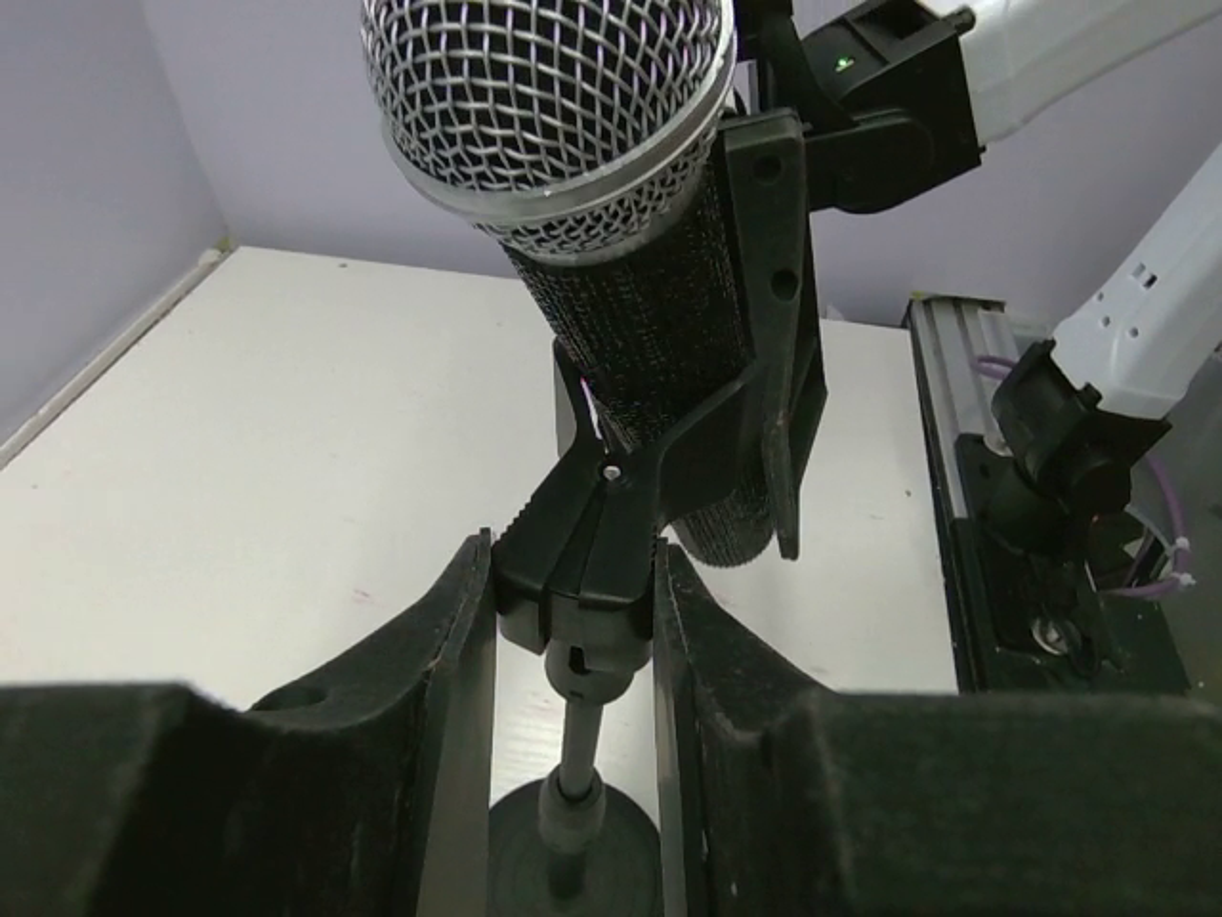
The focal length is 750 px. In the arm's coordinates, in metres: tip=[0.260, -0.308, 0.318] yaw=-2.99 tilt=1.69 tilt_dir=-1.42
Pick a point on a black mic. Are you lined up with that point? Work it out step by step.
Black mic: at (554, 123)
Spot straight below the gripper: (584, 561)
Error right in the image ≈ -0.003 m
Error up in the image ≈ 0.023 m
Image right, in the arm's axes = (cos(yaw), sin(yaw)) = (cos(-2.99), sin(-2.99)) = (-0.989, -0.151)
Image up, in the arm's axes = (-sin(yaw), cos(yaw)) = (0.151, -0.989)
Move = error right × image right + error up × image up = -0.003 × (-0.989, -0.151) + 0.023 × (0.151, -0.989) = (0.006, -0.022) m
Goal = tip + move = (0.260, -0.308) + (0.006, -0.022) = (0.266, -0.330) m
Length of the move = √(0.006² + (-0.022)²) = 0.023 m
Lined up (within 0.02 m)? 0.023 ≥ 0.02, so no
